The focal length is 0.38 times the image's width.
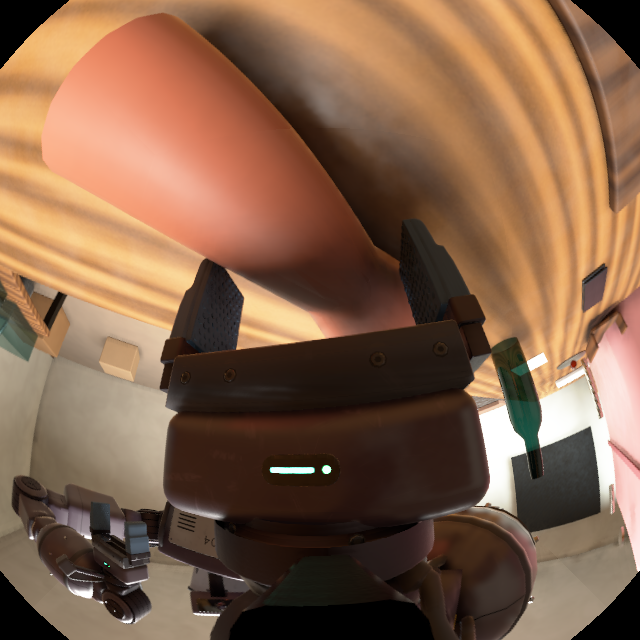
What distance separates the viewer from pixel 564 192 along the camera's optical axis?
0.112 meters

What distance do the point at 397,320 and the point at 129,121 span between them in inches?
5.92

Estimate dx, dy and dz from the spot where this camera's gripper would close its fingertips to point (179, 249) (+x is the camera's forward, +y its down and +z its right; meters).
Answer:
(0.037, -0.024, -0.106)

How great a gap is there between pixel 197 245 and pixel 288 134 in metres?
0.053

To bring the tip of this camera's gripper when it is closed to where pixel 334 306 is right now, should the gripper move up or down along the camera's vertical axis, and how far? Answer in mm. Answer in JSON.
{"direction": "down", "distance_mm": 24}

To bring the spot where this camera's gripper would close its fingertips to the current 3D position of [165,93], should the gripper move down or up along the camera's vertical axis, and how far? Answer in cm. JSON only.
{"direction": "up", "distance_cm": 3.1}

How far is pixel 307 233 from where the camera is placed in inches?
3.46

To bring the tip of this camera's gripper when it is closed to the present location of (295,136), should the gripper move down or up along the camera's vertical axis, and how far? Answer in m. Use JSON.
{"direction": "up", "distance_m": 0.038}

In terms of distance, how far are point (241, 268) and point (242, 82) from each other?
7.4cm

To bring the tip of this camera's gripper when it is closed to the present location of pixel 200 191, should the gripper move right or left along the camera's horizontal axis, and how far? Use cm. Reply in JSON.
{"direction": "left", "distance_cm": 3.2}

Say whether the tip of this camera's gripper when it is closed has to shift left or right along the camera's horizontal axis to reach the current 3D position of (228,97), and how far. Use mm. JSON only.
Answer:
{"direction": "left", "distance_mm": 24}

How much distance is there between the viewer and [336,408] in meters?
0.060

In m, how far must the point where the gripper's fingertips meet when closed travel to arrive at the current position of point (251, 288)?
0.099

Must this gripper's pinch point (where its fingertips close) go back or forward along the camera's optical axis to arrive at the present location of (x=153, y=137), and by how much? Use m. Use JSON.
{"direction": "back", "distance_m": 0.084}

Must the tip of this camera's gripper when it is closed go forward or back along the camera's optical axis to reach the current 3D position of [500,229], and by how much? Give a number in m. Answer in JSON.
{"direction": "forward", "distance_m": 0.028}

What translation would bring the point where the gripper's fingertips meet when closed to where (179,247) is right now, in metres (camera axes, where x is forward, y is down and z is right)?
(0.035, -0.025, -0.105)

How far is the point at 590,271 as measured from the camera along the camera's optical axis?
0.609 feet

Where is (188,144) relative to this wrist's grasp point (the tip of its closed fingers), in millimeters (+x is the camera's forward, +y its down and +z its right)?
(-78, -18, -33)

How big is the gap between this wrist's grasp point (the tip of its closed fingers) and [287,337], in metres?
0.166

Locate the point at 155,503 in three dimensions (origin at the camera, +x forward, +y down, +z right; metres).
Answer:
(2.097, 2.465, -2.210)
